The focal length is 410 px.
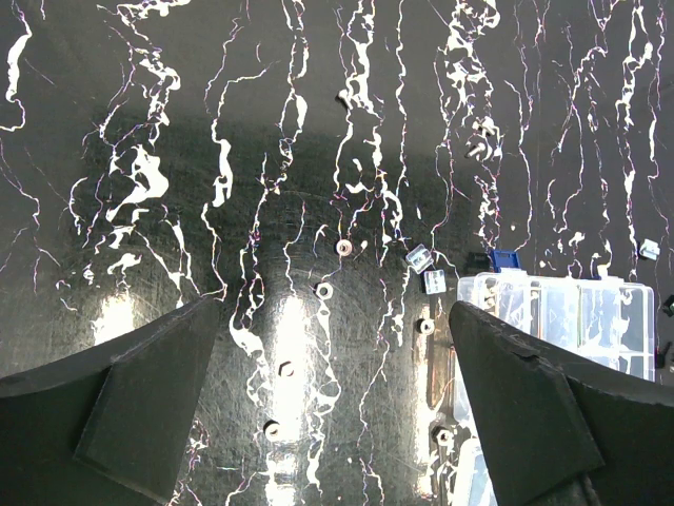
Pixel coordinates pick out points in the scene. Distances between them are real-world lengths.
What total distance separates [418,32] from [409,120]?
8.7 cm

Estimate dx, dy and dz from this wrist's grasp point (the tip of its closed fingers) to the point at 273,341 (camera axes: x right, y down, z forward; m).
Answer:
(-0.048, 0.046, 0.168)

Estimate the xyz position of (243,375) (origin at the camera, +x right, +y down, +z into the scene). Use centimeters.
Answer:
(-7.1, 9.0, 30.9)

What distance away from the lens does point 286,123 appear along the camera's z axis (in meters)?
0.332

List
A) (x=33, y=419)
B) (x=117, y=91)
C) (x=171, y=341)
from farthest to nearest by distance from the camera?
(x=117, y=91), (x=171, y=341), (x=33, y=419)

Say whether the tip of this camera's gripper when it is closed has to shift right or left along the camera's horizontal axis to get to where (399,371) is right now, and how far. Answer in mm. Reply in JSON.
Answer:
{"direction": "right", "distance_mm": 54}

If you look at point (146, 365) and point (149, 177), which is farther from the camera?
point (149, 177)

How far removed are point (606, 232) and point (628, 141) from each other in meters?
0.110

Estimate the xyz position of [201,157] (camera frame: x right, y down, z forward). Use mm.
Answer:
(-103, -75, 309)

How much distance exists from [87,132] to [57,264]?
9.4cm

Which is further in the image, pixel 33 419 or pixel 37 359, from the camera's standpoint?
pixel 37 359

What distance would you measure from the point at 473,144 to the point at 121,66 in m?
0.301

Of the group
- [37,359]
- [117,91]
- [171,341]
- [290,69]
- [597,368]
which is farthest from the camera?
[290,69]

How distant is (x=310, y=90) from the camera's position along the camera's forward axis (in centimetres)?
34.0

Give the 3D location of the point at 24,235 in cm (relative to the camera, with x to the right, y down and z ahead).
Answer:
(-20.9, -1.4, 27.1)

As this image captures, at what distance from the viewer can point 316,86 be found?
341 millimetres

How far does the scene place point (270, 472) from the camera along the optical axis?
310mm

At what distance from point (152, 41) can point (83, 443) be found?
316 millimetres

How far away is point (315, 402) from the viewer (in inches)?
12.78

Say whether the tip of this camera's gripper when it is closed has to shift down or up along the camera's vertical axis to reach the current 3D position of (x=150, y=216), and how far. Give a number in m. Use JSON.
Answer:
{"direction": "up", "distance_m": 0.048}

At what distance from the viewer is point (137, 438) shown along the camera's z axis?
0.091m

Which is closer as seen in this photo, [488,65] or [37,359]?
[37,359]

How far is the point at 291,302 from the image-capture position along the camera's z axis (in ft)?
1.062

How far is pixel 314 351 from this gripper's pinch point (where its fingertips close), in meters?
0.187

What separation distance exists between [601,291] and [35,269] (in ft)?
1.645

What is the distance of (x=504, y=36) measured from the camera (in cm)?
40.6

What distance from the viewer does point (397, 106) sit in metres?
0.364
